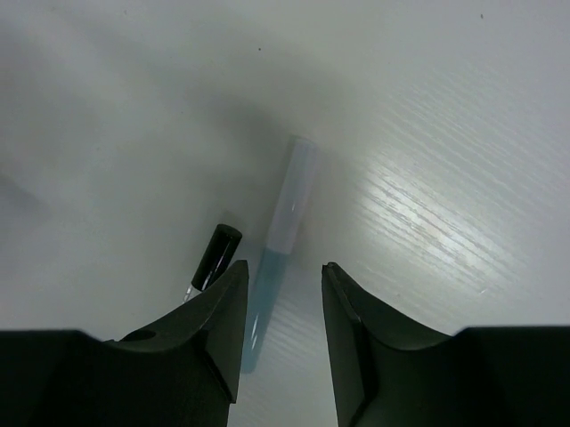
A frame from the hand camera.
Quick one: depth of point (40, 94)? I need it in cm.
18.3 cm
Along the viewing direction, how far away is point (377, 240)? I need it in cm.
17.8 cm
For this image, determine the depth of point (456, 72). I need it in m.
0.162 m
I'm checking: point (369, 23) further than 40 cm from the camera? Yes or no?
No
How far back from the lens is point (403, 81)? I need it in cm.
16.4 cm
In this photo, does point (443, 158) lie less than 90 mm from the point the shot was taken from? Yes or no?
No
